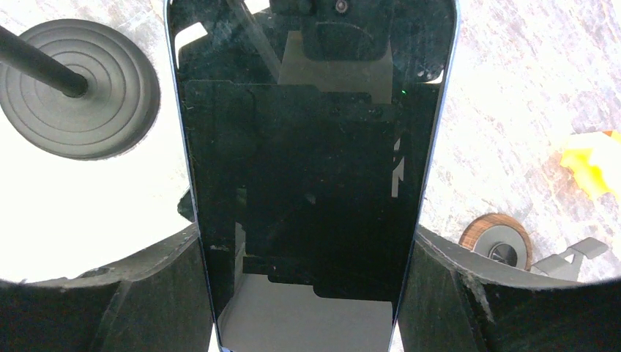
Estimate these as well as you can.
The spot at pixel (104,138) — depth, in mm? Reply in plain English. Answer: The distance between the lens and the spot at pixel (104,138) is 256 mm.
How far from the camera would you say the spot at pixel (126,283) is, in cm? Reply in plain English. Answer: The spot at pixel (126,283) sits 6.6 cm from the camera.
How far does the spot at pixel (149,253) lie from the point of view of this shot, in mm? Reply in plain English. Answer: The distance from the camera to the spot at pixel (149,253) is 91 mm.
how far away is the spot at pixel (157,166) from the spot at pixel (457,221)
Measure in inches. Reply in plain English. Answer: The Euclidean distance from the spot at pixel (457,221) to the spot at pixel (157,166) measures 11.9 in.
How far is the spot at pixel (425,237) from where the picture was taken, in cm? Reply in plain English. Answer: Looking through the camera, the spot at pixel (425,237) is about 10.4 cm away.
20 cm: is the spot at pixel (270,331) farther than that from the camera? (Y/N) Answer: N
